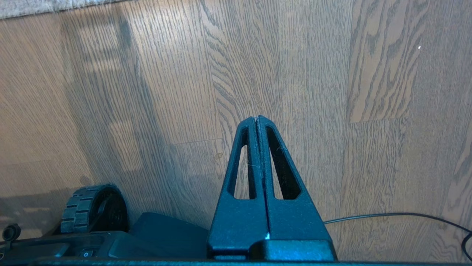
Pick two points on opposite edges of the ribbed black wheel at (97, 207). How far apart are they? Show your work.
Real size ~ 12.1 cm
Edges: (64, 209), (125, 207)
Apparent size = sqrt((125 - 64)**2 + (209 - 207)**2) = 61 px
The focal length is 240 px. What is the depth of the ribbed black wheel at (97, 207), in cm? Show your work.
Distance from the camera = focal length * real size / apparent size = 240 * 12.1 / 61 = 47.6 cm
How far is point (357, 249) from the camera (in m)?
0.61
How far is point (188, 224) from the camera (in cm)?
54.7
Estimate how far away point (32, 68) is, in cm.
44.0
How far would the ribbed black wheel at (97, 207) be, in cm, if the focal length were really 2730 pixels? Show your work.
Distance from the camera = focal length * real size / apparent size = 2730 * 12.1 / 61 = 541.5 cm
